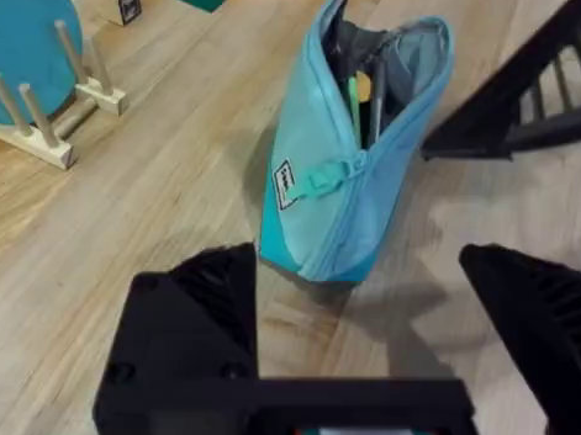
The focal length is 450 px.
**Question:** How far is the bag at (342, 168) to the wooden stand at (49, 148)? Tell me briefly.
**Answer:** Approximately 225 millimetres.

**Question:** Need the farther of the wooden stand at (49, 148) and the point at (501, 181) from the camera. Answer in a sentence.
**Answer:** The more distant is the point at (501, 181).

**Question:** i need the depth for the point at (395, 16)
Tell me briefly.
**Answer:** Roughly 488 millimetres.

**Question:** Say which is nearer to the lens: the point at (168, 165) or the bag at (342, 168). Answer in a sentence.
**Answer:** The bag at (342, 168) is nearer.

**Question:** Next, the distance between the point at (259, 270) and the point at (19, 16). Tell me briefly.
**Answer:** roughly 246 millimetres

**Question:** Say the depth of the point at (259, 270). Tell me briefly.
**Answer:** Around 312 millimetres.

